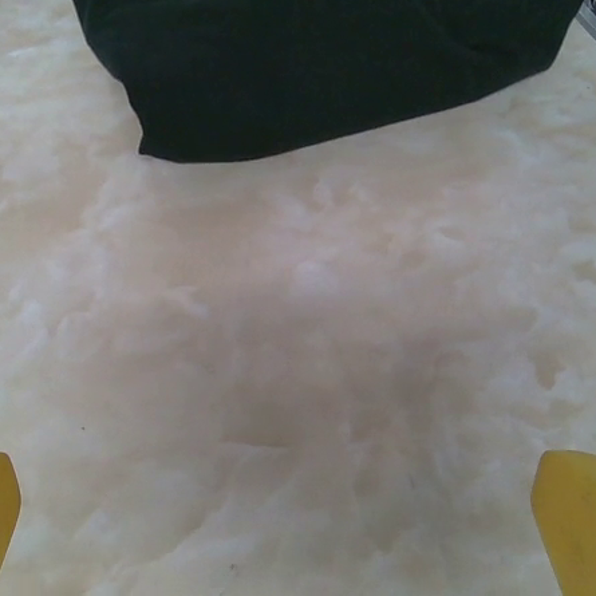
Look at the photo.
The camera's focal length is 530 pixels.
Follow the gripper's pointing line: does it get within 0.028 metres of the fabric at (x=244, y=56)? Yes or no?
no
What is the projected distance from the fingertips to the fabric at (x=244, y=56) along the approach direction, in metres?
0.17
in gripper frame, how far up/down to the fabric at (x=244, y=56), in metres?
0.06 up
